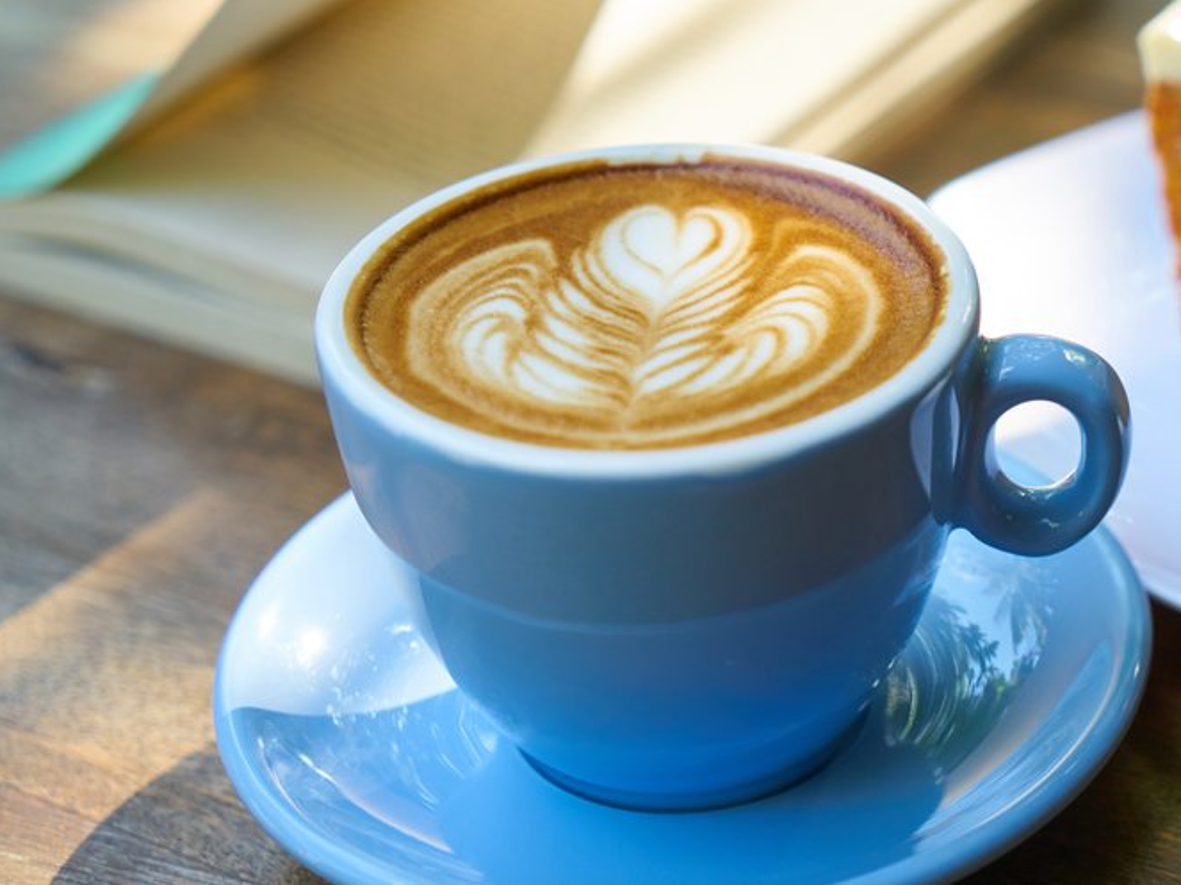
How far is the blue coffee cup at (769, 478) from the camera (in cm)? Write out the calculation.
Endpoints: (339, 457), (1128, 457)
Physical size ≈ 10.3 cm
Size in the image = 1128 - 339 = 789 px
Focal length ≈ 3720 px
Depth = focal length × physical size / size in the image = 3720 × 10.3 / 789 = 48.6 cm
